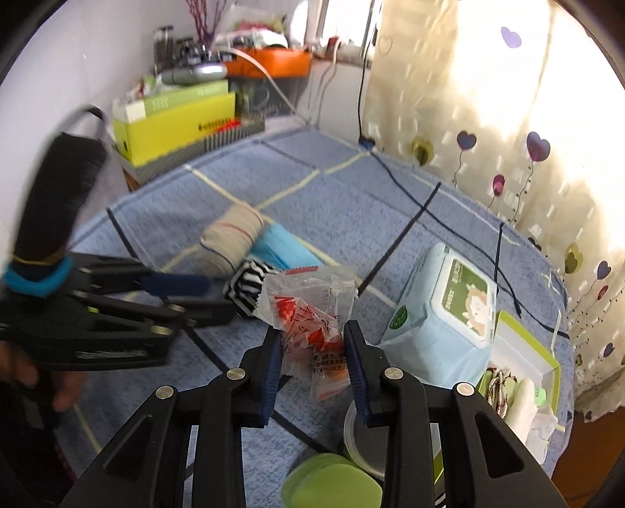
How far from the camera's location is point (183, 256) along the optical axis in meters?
0.24

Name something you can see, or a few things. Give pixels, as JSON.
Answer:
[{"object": "green box", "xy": [520, 371]}]

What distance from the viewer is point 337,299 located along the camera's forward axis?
0.12 meters

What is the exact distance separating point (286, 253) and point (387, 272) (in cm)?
12.0

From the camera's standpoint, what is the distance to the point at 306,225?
29.9 cm

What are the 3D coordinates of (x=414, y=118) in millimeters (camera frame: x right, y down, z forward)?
(220, -313, 409)

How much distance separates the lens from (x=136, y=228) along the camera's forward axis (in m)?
0.26

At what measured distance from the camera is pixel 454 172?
0.43 meters

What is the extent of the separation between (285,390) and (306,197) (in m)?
0.26

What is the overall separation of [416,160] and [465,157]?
4.73 inches

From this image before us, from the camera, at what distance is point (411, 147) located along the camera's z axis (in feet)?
1.54

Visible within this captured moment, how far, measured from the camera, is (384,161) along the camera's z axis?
46.2 cm

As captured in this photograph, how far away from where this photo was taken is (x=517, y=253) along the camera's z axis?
0.34 meters

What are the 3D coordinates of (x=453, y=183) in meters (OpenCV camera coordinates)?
(0.317, -0.183, 0.447)

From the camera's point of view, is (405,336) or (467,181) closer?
(405,336)

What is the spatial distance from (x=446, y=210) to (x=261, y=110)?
531mm

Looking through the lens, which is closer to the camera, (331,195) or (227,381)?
(227,381)

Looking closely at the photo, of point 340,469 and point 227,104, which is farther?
point 227,104
